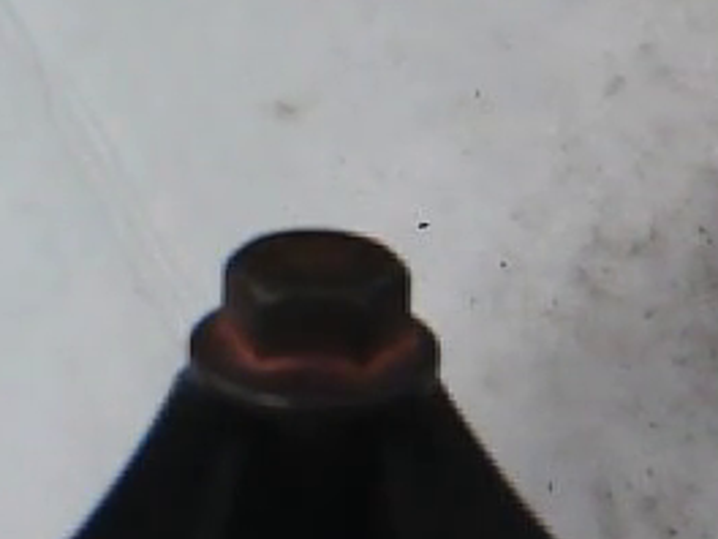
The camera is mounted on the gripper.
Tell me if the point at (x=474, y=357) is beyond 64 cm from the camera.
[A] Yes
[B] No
B
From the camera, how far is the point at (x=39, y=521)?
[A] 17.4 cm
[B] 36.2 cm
B
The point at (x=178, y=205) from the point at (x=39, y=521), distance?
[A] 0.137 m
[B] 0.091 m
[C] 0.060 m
B
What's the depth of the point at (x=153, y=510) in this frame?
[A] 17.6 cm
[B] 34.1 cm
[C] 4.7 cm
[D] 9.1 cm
D
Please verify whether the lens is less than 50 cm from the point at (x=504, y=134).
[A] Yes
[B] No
A
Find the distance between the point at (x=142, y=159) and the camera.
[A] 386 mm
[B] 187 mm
A
